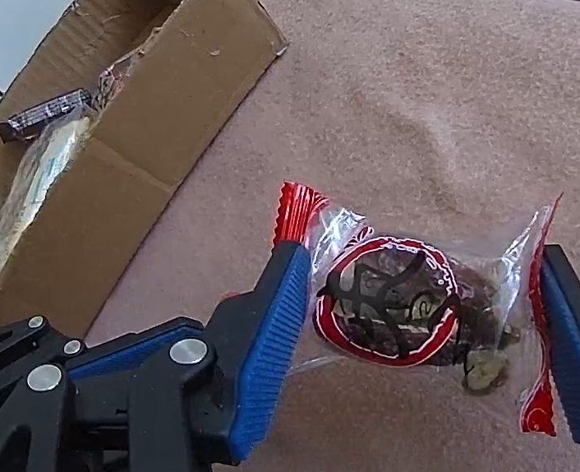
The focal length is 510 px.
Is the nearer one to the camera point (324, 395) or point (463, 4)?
point (324, 395)

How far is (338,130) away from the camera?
206 mm

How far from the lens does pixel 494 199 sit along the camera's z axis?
15.6 centimetres

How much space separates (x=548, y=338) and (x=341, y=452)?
90 mm

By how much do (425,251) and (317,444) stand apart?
3.48 inches

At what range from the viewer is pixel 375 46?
0.210 meters

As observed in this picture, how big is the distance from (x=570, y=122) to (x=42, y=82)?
0.340 metres

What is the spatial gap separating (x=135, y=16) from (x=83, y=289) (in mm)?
211

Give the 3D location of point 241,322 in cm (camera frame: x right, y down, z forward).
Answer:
(-1.0, 1.7, 9.5)

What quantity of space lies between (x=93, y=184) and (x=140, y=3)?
7.50 inches

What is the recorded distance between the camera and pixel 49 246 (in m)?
0.216

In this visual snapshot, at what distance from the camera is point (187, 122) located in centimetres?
23.6

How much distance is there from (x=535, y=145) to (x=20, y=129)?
0.312 metres

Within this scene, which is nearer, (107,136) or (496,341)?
(496,341)

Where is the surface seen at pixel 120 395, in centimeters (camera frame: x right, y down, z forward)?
(-3.1, 3.0, 8.5)

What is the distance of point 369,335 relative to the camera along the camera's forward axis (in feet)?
0.371

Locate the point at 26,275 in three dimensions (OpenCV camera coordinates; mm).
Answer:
(-124, 25, 215)

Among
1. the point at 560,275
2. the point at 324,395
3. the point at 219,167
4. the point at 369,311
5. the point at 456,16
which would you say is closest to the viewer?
the point at 560,275

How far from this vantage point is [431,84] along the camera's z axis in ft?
0.614

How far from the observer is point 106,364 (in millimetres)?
156

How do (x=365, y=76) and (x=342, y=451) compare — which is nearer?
(x=342, y=451)

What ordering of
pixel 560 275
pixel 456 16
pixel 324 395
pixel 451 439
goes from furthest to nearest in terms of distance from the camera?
1. pixel 456 16
2. pixel 324 395
3. pixel 451 439
4. pixel 560 275

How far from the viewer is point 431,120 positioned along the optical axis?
0.180m
